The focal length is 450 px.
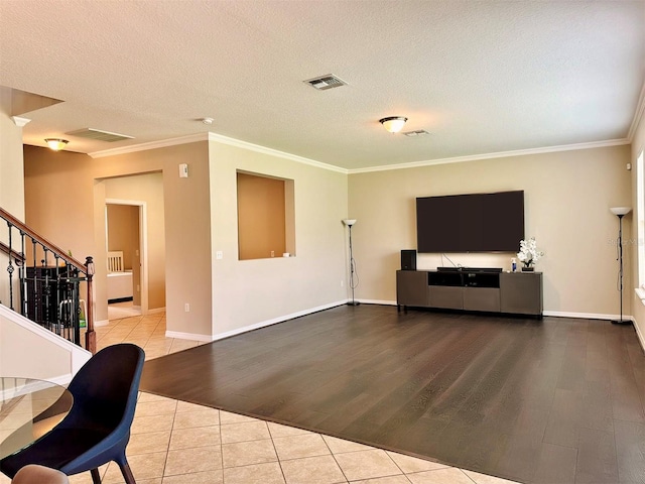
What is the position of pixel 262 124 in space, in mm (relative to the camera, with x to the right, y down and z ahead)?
(-675, -1321, 5051)

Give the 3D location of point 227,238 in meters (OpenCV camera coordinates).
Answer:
(-1.24, -0.05, 5.86)

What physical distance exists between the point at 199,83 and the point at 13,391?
257 cm

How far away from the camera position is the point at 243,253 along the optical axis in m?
8.06

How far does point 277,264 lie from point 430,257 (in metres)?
2.74

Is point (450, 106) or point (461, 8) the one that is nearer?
point (461, 8)

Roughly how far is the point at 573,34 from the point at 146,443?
3.78 m

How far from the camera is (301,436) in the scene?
9.48 feet

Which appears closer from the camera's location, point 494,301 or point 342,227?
point 494,301

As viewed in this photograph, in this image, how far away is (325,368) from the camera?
436cm

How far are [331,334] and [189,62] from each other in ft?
12.5

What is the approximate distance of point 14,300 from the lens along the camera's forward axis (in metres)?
4.81

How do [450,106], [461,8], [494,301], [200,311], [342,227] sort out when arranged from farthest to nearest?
[342,227]
[494,301]
[200,311]
[450,106]
[461,8]

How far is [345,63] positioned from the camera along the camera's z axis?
331cm

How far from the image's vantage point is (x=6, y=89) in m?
4.40

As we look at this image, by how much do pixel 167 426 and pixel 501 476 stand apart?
213 centimetres

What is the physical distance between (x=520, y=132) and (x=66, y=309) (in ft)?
18.4

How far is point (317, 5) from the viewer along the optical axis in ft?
8.18

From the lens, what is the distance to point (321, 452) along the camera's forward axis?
2.66 m

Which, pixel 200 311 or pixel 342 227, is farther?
pixel 342 227

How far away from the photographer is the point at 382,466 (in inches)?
97.7

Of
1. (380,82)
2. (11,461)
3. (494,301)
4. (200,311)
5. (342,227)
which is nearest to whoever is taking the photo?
(11,461)

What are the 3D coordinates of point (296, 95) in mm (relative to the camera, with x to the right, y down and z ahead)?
(-230, -1312, 4016)
